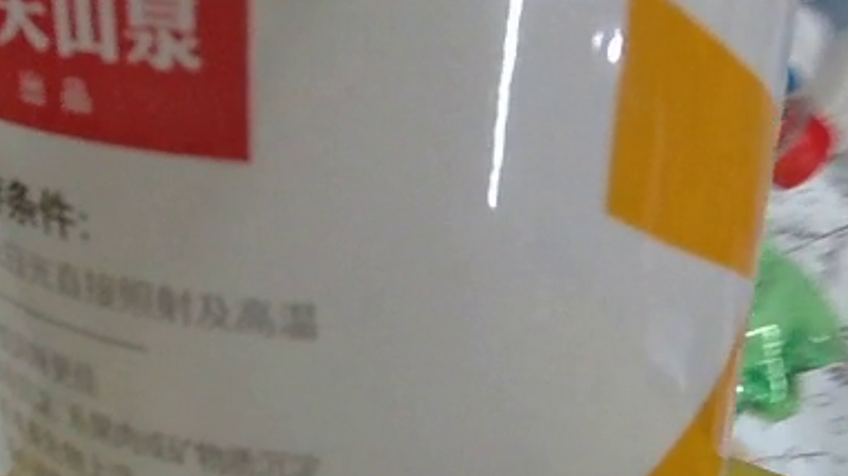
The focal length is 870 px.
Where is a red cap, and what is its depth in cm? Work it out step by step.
Position in the image: (806, 143)
Edge pixels: (797, 184), (812, 117)
Size in the image = sqrt((812 - 797)**2 + (184 - 117)**2) = 69 px
Actual size ~ 2.3 cm
Depth = focal length * actual size / size in the image = 870 * 2.3 / 69 = 29.0 cm
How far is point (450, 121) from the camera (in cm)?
4.3
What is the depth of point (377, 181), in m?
0.044
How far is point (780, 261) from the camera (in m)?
0.269
